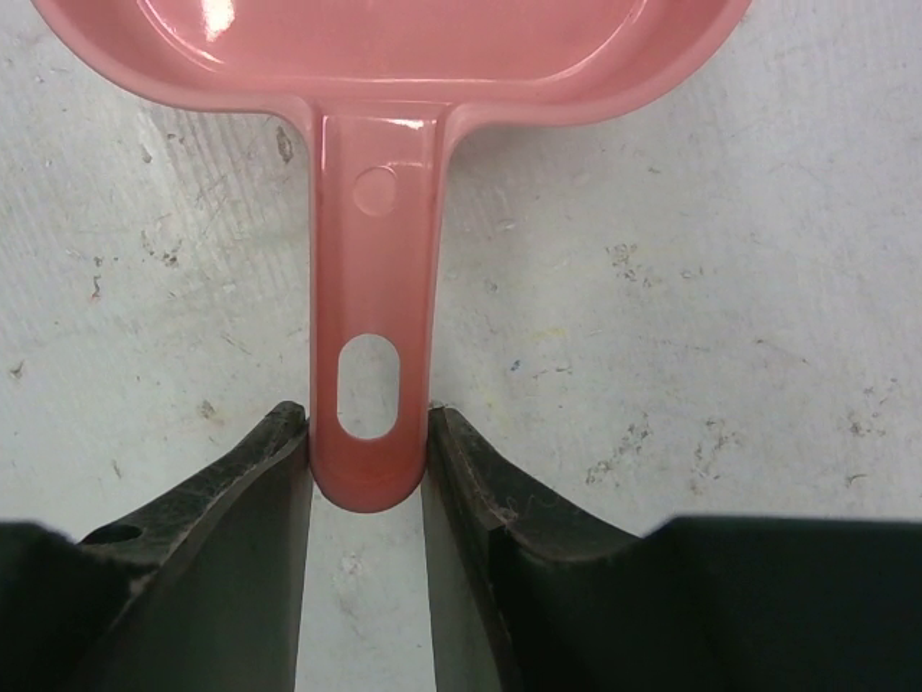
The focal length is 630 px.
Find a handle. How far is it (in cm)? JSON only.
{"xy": [376, 152], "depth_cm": 11.5}
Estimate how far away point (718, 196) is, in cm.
20.5
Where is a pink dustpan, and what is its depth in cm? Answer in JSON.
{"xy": [385, 75], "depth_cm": 13.3}
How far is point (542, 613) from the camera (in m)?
0.051
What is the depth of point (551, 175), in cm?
20.4
